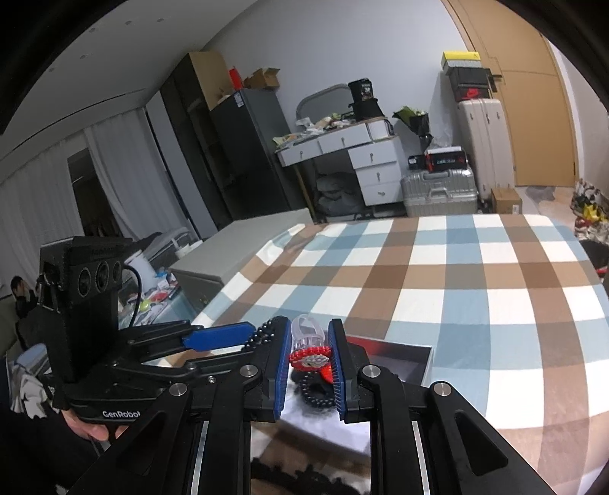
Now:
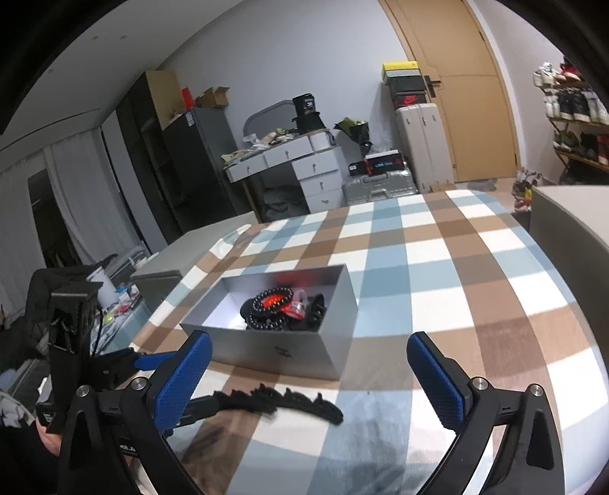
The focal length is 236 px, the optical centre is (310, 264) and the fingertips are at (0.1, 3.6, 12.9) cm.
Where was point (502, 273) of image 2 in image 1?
[581, 355]
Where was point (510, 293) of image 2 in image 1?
[583, 385]
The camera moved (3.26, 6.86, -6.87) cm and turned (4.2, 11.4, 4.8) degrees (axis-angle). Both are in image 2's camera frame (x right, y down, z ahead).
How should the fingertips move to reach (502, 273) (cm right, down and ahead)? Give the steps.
Match in image 1: (581, 355)
Lens distortion: too large to triangulate
Depth by eye ~ 21.5 cm
Right of the camera ~ 23.4 cm
Down from the camera ~ 1.1 cm
Offset = (right, down, depth) - fingertips = (23.4, 1.1, 21.5) - (0.1, 3.6, 12.9) = (23.3, -2.5, 8.6) cm
If I closed now, would that point be between the fingertips? no
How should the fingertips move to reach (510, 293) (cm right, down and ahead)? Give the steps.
Match in image 1: (583, 385)
Lens distortion: too large to triangulate
Depth by eye ~ 18.8 cm
Right of the camera ~ 22.0 cm
Down from the camera ~ 3.2 cm
Offset = (right, down, depth) - fingertips = (22.0, 3.2, 18.8) - (0.1, 3.6, 12.9) = (21.9, -0.4, 5.9) cm
If I closed now, would that point be between the fingertips? no
